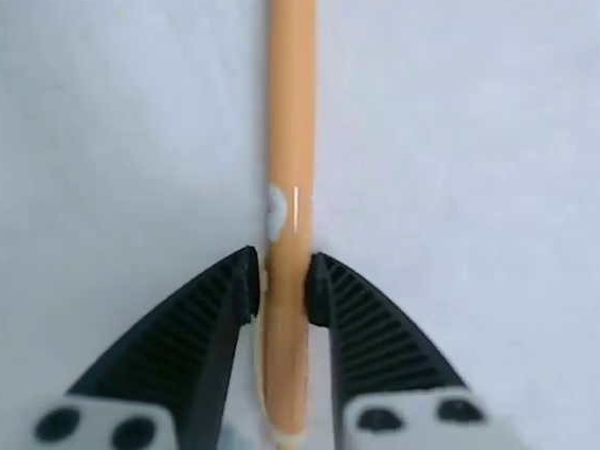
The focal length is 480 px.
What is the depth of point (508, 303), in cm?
15.6
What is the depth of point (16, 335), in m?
0.16
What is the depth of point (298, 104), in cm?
14.2
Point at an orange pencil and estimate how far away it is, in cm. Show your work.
Pixel: (292, 101)
Edges: (269, 195), (312, 196)
Apparent size = √((312 − 269)² + (196 − 195)²) = 43 px
Actual size ≈ 1.3 cm
Distance from the camera = focal length × actual size / apparent size = 480 × 1.3 / 43 = 14.5 cm
